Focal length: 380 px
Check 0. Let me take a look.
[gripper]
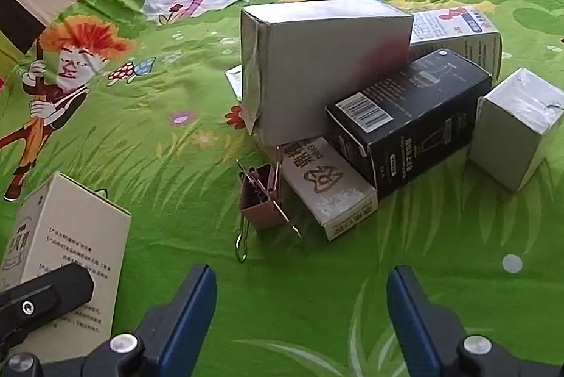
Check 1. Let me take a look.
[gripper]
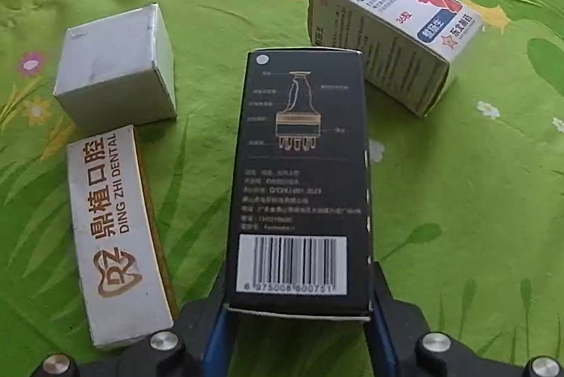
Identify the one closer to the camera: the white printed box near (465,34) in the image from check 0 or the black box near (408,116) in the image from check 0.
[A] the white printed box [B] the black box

B

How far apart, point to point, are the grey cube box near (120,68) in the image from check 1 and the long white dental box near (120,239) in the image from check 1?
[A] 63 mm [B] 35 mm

A

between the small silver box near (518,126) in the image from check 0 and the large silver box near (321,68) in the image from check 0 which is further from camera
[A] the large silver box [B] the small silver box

A

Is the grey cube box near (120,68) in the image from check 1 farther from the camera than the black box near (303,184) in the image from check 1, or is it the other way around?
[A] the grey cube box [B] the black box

A

